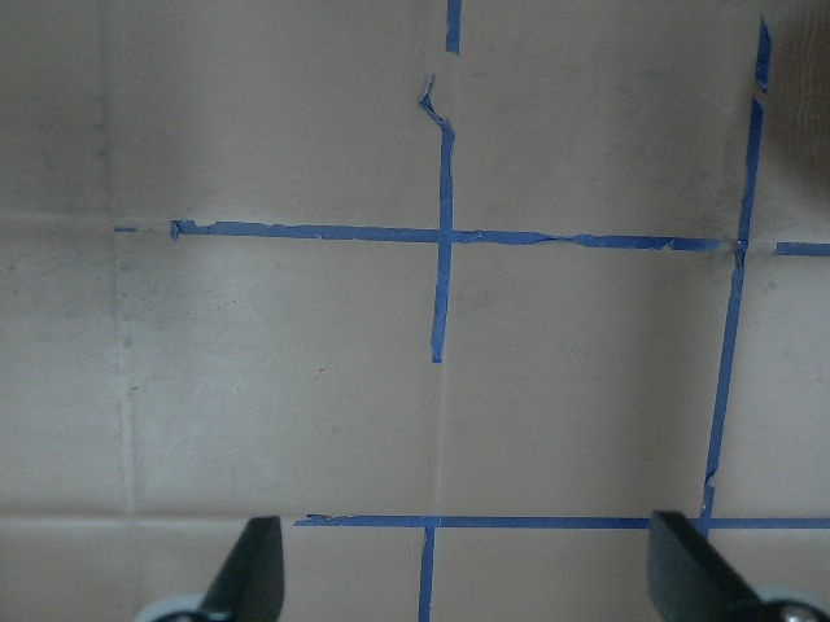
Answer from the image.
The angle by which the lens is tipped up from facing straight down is 11 deg.
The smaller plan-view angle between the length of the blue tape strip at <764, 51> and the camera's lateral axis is 88 deg.
